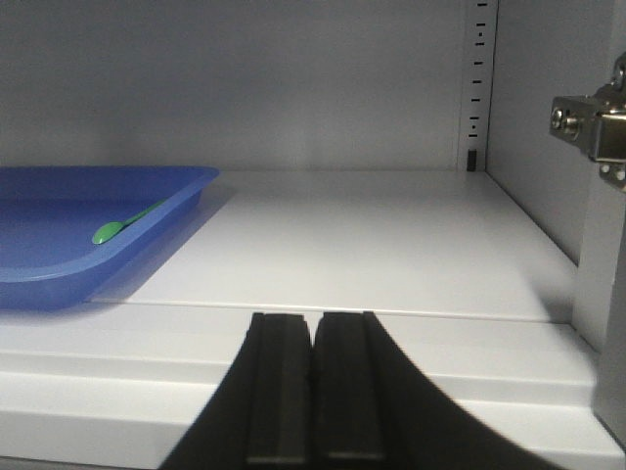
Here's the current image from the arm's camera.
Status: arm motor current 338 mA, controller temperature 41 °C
how far is the surface at (x=473, y=266) from the metal door hinge located at (x=592, y=128) in real life
Answer in a sentence.
Measured in 3D, the distance from the metal door hinge located at (x=592, y=128) to the surface at (x=473, y=266) is 14.3 centimetres.
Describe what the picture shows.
A dark gripper points into a white cabinet where a blue tray holding a green utensil sits on the left of a shelf, with a metal hinge on the right.
Calculate the distance from the surface at (x=454, y=14) to the tray located at (x=59, y=230). Answer in a sentence.
As the crow flies, the surface at (x=454, y=14) to the tray located at (x=59, y=230) is 45.4 centimetres.
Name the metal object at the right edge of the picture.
A metal hinge
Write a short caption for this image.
Blue tray on a white cabinet shelf
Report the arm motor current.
338 mA
